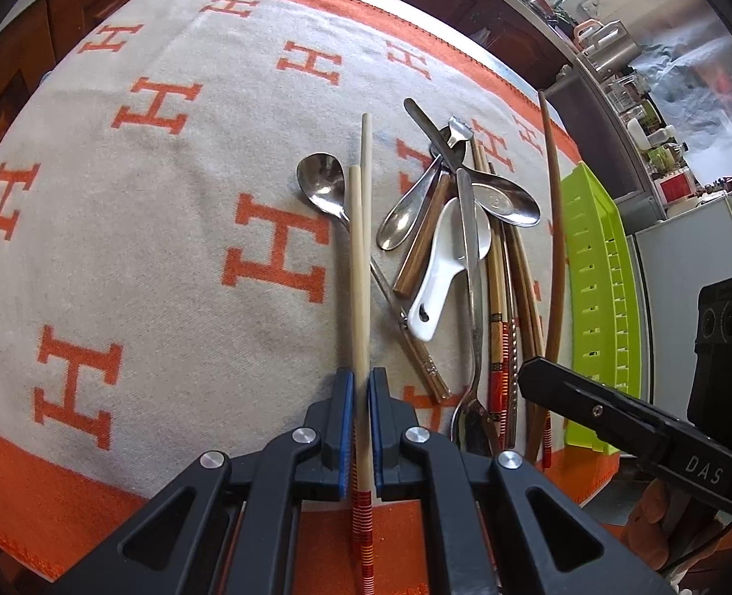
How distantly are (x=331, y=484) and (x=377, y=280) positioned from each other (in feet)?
0.324

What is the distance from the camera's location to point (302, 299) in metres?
0.130

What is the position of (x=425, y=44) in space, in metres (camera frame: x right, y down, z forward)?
(0.069, -0.285, 0.245)

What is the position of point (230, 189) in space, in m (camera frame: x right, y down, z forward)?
(-0.063, -0.050, 0.124)

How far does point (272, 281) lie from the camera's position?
0.125 metres

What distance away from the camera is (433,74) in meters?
0.228

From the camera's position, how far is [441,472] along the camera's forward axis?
6.4 cm

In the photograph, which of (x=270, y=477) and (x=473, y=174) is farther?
(x=473, y=174)

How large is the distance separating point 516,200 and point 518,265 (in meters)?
0.048

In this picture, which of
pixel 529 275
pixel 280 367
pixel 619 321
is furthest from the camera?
pixel 619 321

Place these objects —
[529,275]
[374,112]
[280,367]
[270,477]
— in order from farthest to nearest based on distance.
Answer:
[529,275] > [374,112] > [280,367] > [270,477]

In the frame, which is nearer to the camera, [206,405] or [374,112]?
[206,405]

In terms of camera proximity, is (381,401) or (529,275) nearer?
(381,401)

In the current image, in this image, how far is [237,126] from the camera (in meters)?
0.132

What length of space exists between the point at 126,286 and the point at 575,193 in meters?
0.379

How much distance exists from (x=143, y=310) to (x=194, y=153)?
0.080 metres

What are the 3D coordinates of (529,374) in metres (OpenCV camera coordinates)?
(0.070, 0.033, 0.113)

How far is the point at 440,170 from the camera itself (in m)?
0.176

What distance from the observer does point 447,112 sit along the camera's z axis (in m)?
0.216

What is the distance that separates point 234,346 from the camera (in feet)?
0.369

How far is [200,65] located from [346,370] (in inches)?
7.93

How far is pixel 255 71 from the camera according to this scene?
143mm

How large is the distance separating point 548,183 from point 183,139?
13.45 inches
